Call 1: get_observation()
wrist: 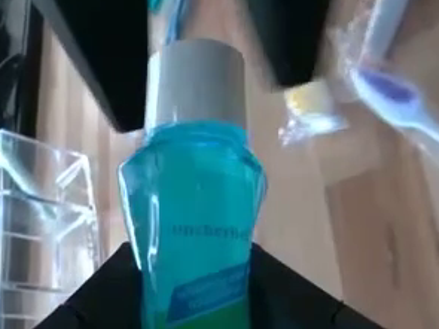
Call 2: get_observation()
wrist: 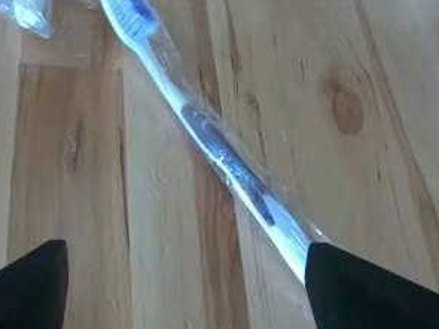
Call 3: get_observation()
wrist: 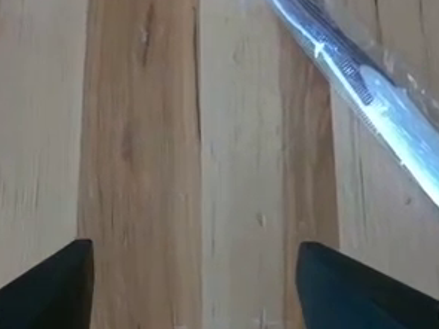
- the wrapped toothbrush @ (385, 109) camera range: 16 centimeters.
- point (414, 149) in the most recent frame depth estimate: 16 centimeters.
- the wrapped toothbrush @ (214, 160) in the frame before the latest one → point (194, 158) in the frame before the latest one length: 1 centimeter.
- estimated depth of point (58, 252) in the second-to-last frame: 9 centimeters.
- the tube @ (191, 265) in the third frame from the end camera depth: 9 centimeters.
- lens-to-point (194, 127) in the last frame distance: 17 centimeters.
